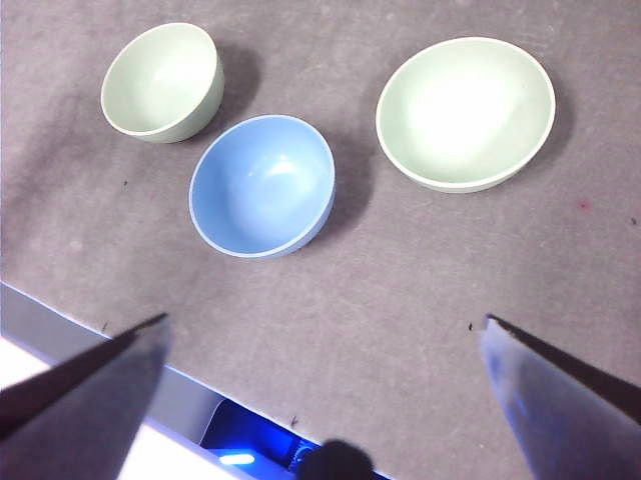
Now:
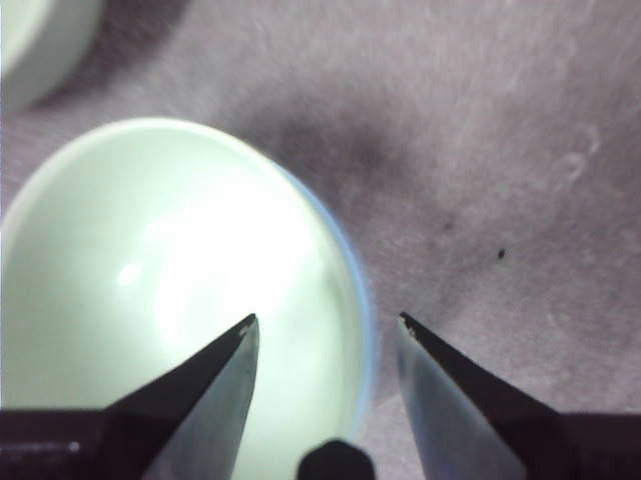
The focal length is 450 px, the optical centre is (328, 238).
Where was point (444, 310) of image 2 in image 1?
[373, 187]
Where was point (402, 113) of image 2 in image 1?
[346, 112]
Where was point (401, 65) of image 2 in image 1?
[343, 95]
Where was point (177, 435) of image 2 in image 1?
on the gripper
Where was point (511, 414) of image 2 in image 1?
on the gripper
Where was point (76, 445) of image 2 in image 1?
on the gripper
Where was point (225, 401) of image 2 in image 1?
on the gripper
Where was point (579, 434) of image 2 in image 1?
on the gripper
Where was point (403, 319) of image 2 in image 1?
on the gripper
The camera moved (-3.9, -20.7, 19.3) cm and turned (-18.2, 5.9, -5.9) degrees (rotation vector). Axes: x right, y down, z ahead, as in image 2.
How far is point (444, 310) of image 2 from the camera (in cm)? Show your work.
In image 1: (373, 187)
Lens distortion: small
Corrected for the turn = (373, 187) rotated by (18.2, -5.9, 5.9) degrees = (341, 35)
Shift in y = 35 - 310 = -275 px
Pixels from centre = 35 - 238 = -203 px
Depth = (focal length * move down - pixels from centre * move ahead) / shift = (450 * (-20.7) - (-203) * 19.3) / (-275) = (-9315 - (-3917.9)) / (-275) = -5397.1 / (-275) = 19.6 cm
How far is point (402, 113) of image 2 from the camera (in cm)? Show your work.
In image 1: (346, 112)
Lens distortion: small
Corrected for the turn = (346, 112) rotated by (18.2, -5.9, 5.9) degrees = (322, -63)
Shift in y = -63 - 113 = -176 px
Pixels from centre = -63 - 238 = -301 px
Depth = (focal length * move down - pixels from centre * move ahead) / shift = (450 * (-20.7) - (-301) * 19.3) / (-176) = (-9315 - (-5809.3)) / (-176) = -3505.7 / (-176) = 19.9 cm
